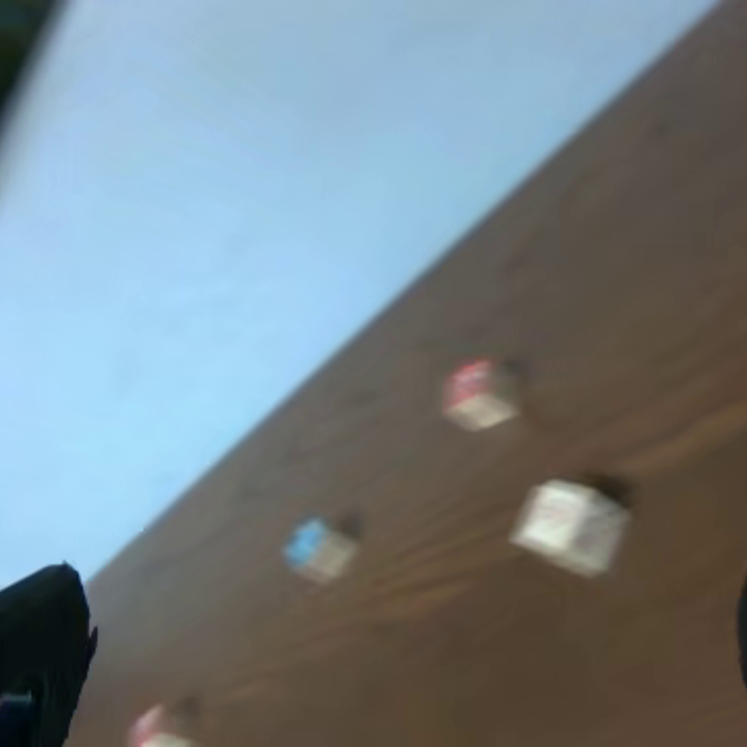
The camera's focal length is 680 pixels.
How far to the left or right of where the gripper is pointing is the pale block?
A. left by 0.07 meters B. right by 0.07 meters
B
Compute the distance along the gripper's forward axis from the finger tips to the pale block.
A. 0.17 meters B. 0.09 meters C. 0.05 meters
A
